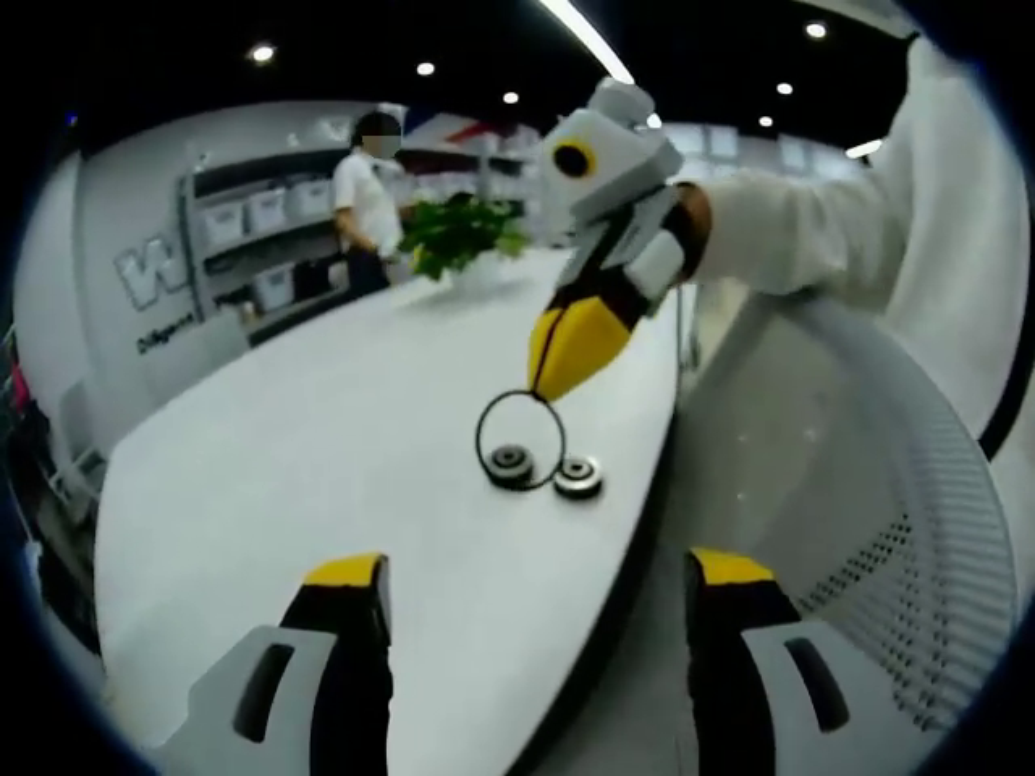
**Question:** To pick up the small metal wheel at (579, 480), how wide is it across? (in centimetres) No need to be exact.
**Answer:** approx. 4 cm

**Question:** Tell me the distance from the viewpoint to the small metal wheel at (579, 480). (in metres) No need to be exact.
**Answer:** approx. 0.28 m

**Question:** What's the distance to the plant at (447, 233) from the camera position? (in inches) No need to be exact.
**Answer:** approx. 32 in

